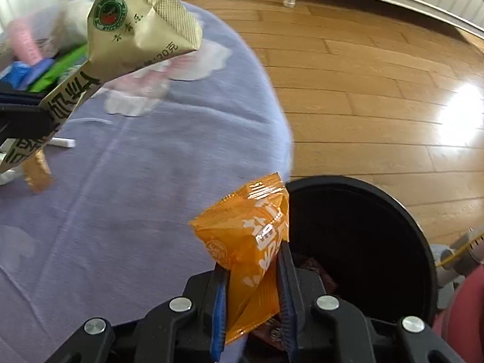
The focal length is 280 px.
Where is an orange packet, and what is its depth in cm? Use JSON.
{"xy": [244, 230], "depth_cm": 9.9}
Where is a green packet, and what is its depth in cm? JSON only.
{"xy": [138, 25], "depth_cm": 7.8}
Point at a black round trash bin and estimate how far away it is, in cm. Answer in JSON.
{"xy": [347, 224], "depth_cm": 39.8}
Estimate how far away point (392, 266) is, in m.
0.354
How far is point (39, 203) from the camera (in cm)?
17.9
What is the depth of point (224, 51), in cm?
25.7
